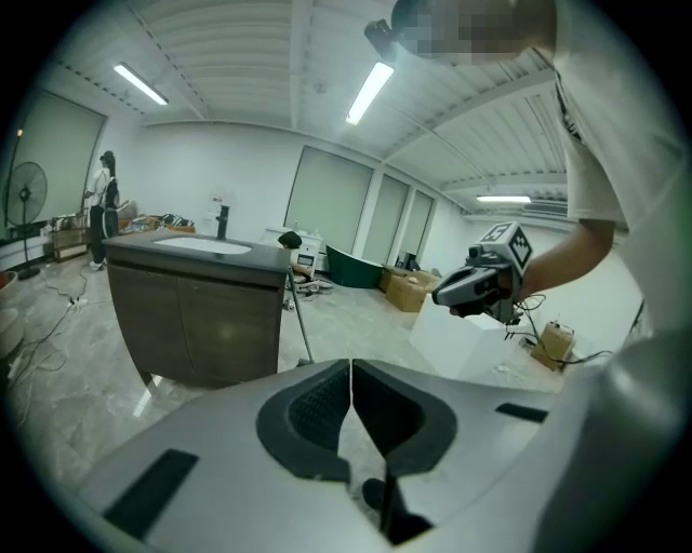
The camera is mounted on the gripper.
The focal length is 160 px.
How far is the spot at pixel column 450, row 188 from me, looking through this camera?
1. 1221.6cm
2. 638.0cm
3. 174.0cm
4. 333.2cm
4.
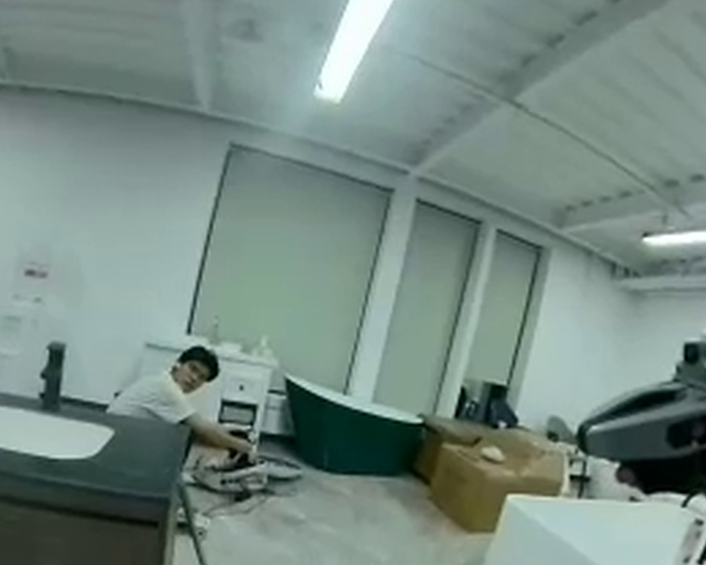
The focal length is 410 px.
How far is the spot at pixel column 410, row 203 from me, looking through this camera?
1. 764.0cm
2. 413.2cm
2.
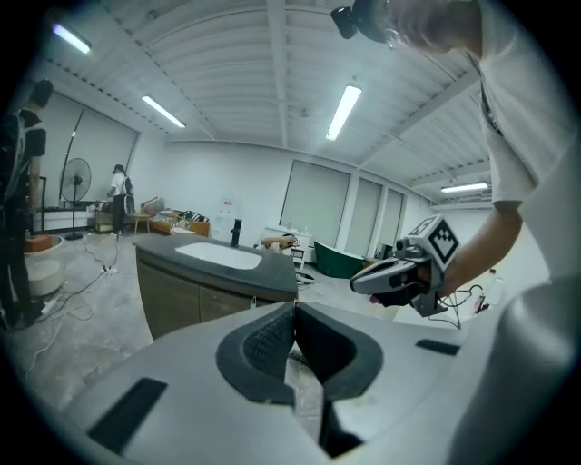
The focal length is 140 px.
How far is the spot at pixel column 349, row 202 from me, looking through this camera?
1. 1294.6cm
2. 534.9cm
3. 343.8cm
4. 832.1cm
3.
